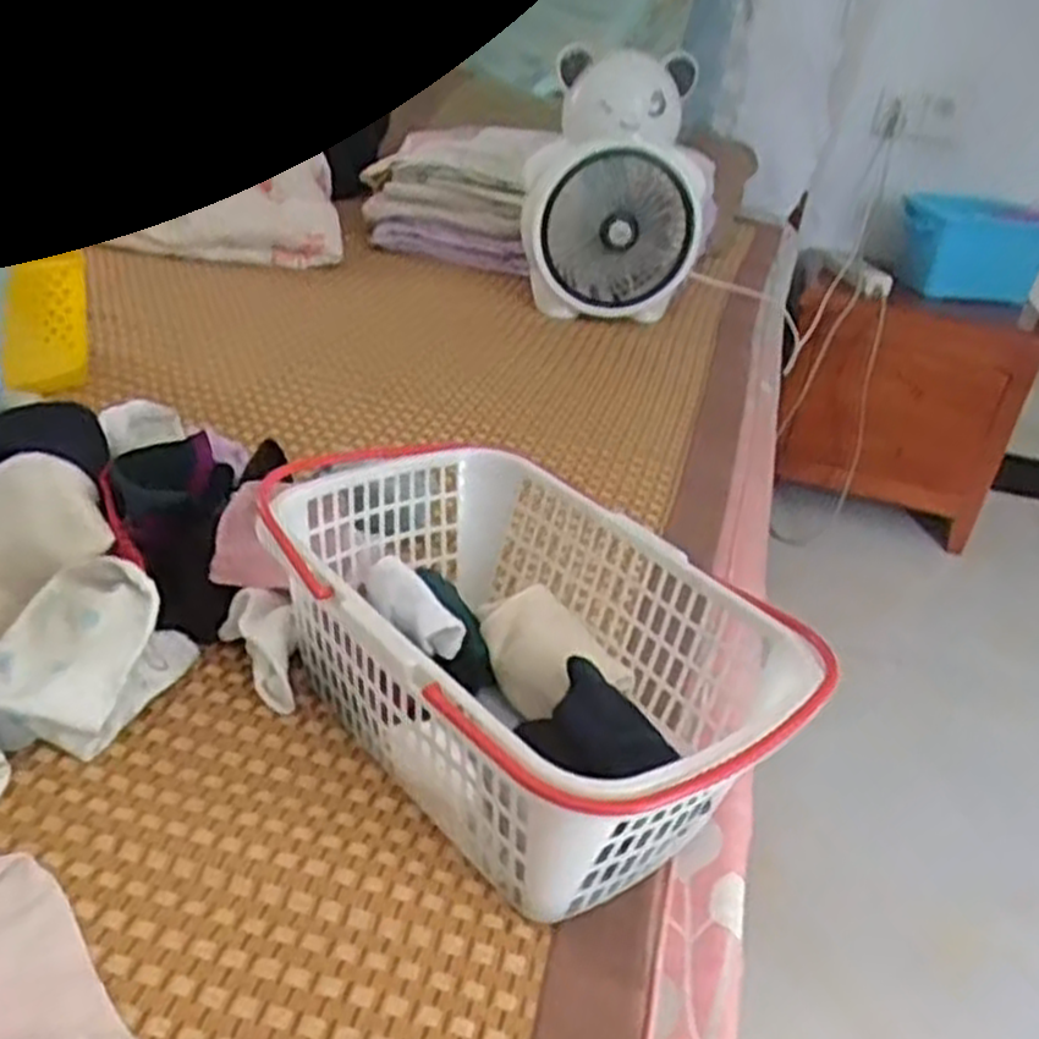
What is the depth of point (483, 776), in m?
0.46
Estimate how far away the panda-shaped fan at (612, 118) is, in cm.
122.9
